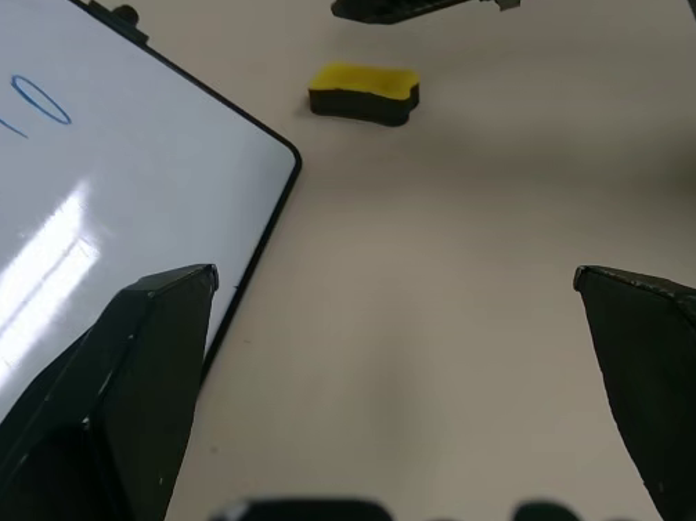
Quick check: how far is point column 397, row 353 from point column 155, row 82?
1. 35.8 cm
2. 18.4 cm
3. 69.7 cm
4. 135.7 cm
2
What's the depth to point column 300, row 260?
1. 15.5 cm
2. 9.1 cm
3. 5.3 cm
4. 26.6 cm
4
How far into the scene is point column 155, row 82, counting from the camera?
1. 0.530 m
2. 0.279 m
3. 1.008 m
2
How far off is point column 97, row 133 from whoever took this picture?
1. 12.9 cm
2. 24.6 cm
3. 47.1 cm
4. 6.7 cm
2
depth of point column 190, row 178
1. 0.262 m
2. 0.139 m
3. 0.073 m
1
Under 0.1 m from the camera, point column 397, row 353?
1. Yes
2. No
2
